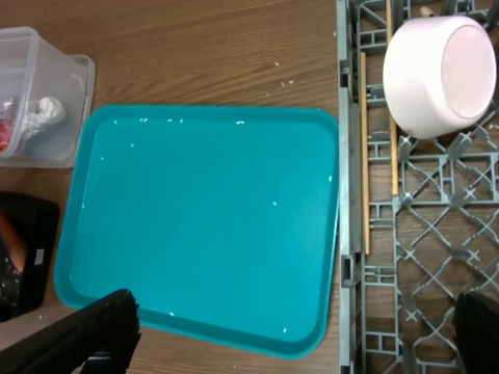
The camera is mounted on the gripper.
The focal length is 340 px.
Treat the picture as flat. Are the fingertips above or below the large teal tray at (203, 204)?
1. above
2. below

2

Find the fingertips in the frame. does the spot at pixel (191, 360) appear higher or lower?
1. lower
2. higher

1

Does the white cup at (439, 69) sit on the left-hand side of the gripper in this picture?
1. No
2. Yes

1

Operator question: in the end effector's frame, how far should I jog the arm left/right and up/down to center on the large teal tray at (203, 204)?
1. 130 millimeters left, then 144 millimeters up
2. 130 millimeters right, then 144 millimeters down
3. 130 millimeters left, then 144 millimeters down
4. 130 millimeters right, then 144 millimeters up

3

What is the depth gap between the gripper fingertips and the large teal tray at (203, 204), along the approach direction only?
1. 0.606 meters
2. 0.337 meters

2

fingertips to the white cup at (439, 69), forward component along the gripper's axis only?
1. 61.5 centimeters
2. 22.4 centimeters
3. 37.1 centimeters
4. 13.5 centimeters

2

